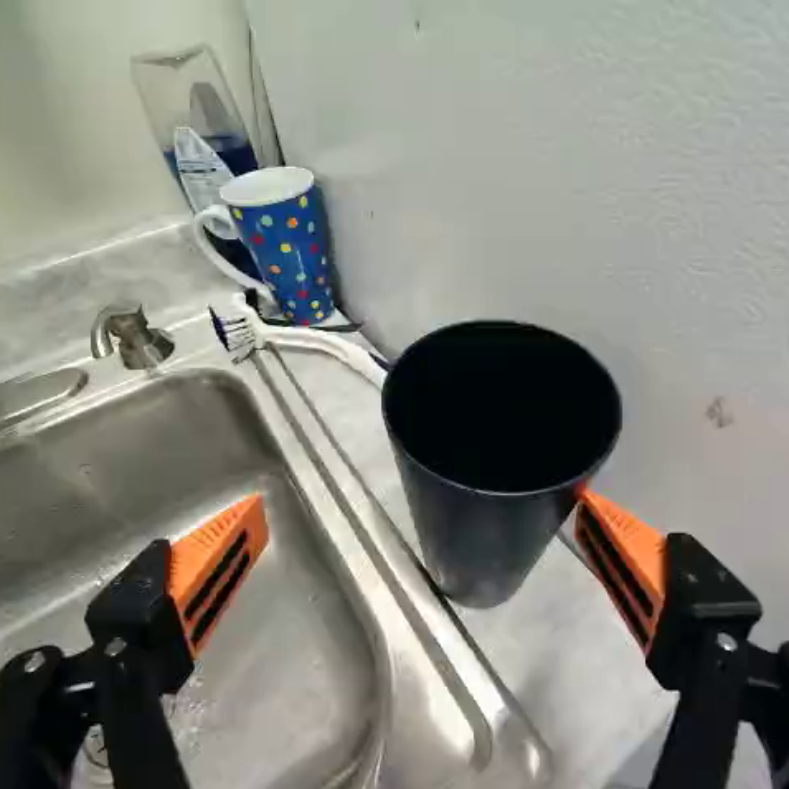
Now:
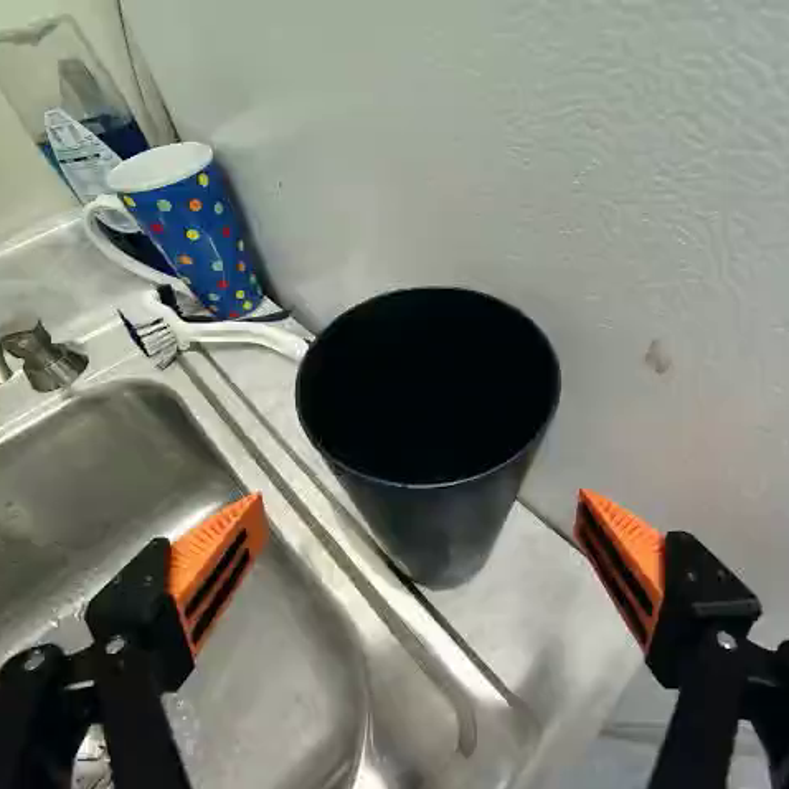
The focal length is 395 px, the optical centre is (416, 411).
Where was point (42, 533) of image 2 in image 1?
[106, 497]
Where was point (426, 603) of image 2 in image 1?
[455, 618]
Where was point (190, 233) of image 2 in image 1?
[283, 246]
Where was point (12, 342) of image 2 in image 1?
[115, 322]
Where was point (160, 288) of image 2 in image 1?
[247, 290]
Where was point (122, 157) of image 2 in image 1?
[235, 174]
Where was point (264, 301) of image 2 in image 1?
[335, 313]
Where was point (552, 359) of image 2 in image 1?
[615, 396]
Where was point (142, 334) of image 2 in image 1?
[227, 330]
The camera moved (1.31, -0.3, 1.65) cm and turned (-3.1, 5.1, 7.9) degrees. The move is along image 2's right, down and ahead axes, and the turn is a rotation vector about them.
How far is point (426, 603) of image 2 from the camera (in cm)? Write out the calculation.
In image 1: (455, 618)
Lens distortion: small
Corrected for the turn = (455, 618) rotated by (3.1, -5.1, -7.9) degrees = (445, 585)
Disparity in x = 445 - 426 = 19 px
Pixels from centre = 445 - 416 = 29 px
Depth = (focal length * move right - pixels from centre * move ahead) / disparity = (395 * 1.31 - 29 * 1.65) / 19 = (517.45 - 47.85) / 19 = 469.6 / 19 = 24.7 cm
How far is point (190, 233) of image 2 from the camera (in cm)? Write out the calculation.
In image 1: (283, 246)
Lens distortion: small
Corrected for the turn = (283, 246) rotated by (3.1, -5.1, -7.9) degrees = (214, 237)
Disparity in x = 214 - 190 = 24 px
Pixels from centre = 214 - 416 = -202 px
Depth = (focal length * move right - pixels from centre * move ahead) / disparity = (395 * 1.31 - (-202) * 1.65) / 24 = (517.45 - (-333.3)) / 24 = 850.75 / 24 = 35.4 cm
